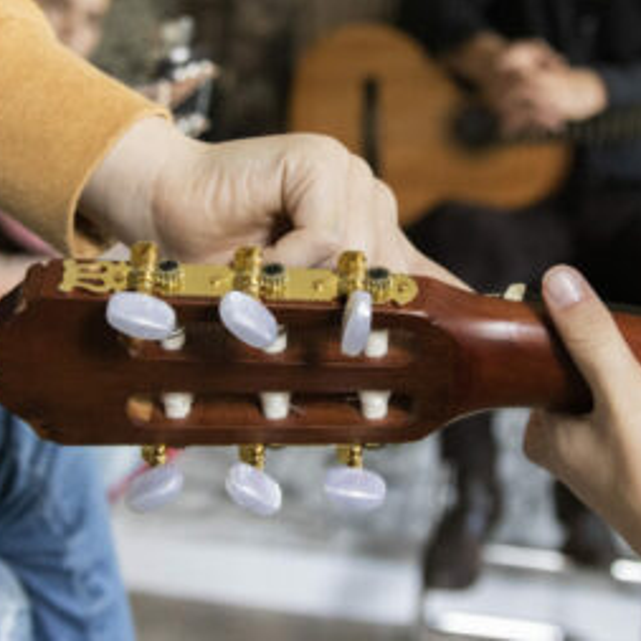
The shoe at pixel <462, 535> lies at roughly 2.60 m from the camera.
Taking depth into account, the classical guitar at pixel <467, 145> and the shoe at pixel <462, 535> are 0.69 m apart.
